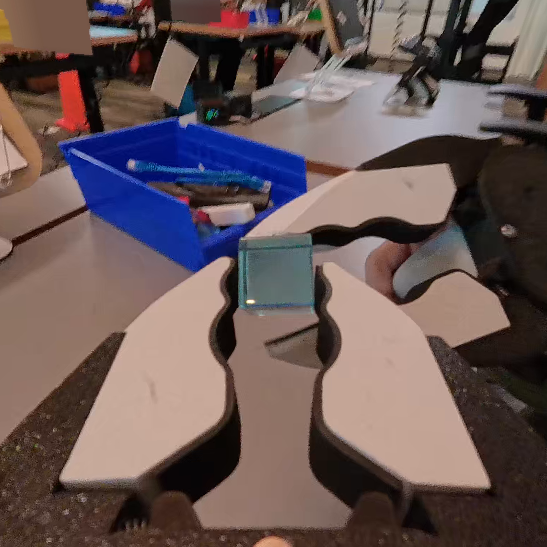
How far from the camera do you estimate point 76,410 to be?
7.2 cm

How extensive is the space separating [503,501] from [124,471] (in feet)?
0.197

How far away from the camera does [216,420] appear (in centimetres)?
7.0

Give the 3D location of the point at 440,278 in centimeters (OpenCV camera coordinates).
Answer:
(6.5, 0.3, 15.0)

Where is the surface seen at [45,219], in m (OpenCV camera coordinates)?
(-0.344, -0.076, 0.591)

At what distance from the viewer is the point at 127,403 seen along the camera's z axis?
0.073 meters

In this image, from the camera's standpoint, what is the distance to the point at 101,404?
0.073 metres

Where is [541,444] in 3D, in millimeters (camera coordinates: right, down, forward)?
(47, 31, 66)

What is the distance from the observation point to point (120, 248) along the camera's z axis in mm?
531

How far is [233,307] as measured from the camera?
12.1 cm

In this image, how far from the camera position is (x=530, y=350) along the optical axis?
14.6cm

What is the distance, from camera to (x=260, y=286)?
0.126 metres

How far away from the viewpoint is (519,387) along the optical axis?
26.1 cm
